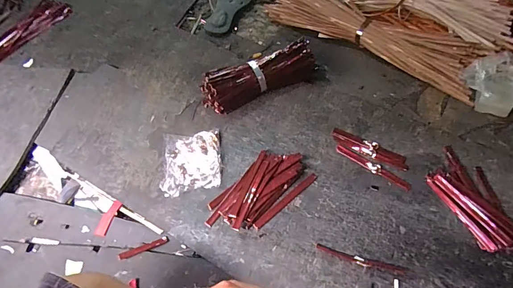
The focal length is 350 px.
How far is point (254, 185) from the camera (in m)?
0.623
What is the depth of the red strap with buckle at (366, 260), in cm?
56.6
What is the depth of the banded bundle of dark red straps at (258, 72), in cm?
77.0
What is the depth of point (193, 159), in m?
0.686
